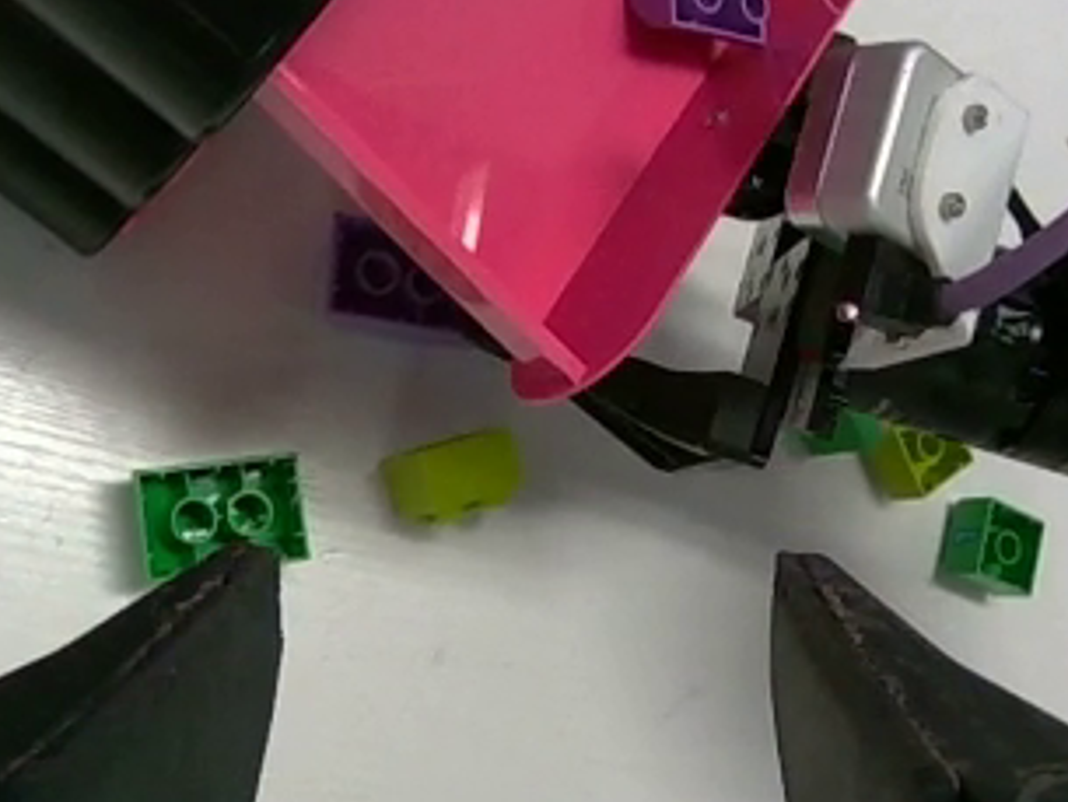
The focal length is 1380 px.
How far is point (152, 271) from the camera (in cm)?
40.9
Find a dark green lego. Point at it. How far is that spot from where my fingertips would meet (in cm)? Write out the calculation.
Where the fingertips would meet: pixel (519, 581), depth ~ 14.9 cm
Dark green lego: pixel (194, 509), depth ~ 39.3 cm
Forward = object depth - fingertip depth = 39.3 - 14.9 = 24.4 cm
Right of the fingertips ~ -10.2 cm
Down from the fingertips ~ 0.7 cm
Distance = sqrt(forward**2 + right**2 + down**2) = sqrt(24.4**2 + (-10.2)**2 + 0.7**2) = 26.5 cm
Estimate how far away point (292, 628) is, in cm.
42.0
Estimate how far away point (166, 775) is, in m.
0.110
